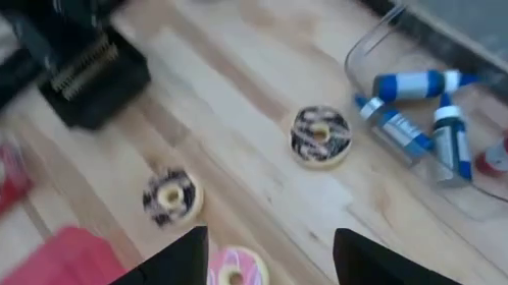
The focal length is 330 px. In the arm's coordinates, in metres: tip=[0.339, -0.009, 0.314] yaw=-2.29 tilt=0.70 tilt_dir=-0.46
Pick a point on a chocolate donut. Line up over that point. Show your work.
Chocolate donut: pixel (320, 132)
Where the gripper would land: (303, 277)
Error right in the picture ≈ 0.032 m
Error up in the picture ≈ 0.182 m
Picture right, in the arm's axes = (cos(yaw), sin(yaw)) = (cos(-2.29), sin(-2.29)) = (-0.659, -0.752)
Picture up, in the arm's axes = (-sin(yaw), cos(yaw)) = (0.752, -0.659)
Move = error right · picture right + error up · picture up = 0.032 · (-0.659, -0.752) + 0.182 · (0.752, -0.659) = (0.116, -0.144) m
Goal = tip + move = (0.339, -0.009) + (0.116, -0.144) = (0.455, -0.153) m
Length of the move = √(0.116² + (-0.144)²) = 0.185 m
Already lined up (within 0.02 m)? 0.185 ≥ 0.02, so no
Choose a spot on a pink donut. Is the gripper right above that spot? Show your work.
Pink donut: pixel (237, 278)
Where the gripper would land: (303, 277)
Error right in the picture ≈ -0.082 m
Error up in the picture ≈ -0.001 m
Picture right, in the arm's axes = (cos(yaw), sin(yaw)) = (cos(-2.29), sin(-2.29)) = (-0.659, -0.752)
Picture up, in the arm's axes = (-sin(yaw), cos(yaw)) = (0.752, -0.659)
Move = error right · picture right + error up · picture up = -0.082 · (-0.659, -0.752) + (-0.001) · (0.752, -0.659) = (0.053, 0.062) m
Goal = tip + move = (0.339, -0.009) + (0.053, 0.062) = (0.392, 0.053) m
Length of the move = √(0.053² + 0.062²) = 0.082 m
Lined up (within 0.02 m)? 0.082 ≥ 0.02, so no
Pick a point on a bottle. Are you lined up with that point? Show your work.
Bottle: pixel (405, 86)
Where the gripper would land: (303, 277)
Error right in the picture ≈ 0.140 m
Error up in the picture ≈ 0.232 m
Picture right, in the arm's axes = (cos(yaw), sin(yaw)) = (cos(-2.29), sin(-2.29)) = (-0.659, -0.752)
Picture up, in the arm's axes = (-sin(yaw), cos(yaw)) = (0.752, -0.659)
Move = error right · picture right + error up · picture up = 0.140 · (-0.659, -0.752) + 0.232 · (0.752, -0.659) = (0.082, -0.258) m
Goal = tip + move = (0.339, -0.009) + (0.082, -0.258) = (0.421, -0.267) m
Length of the move = √(0.082² + (-0.258)²) = 0.271 m
Lined up (within 0.02 m)? 0.271 ≥ 0.02, so no
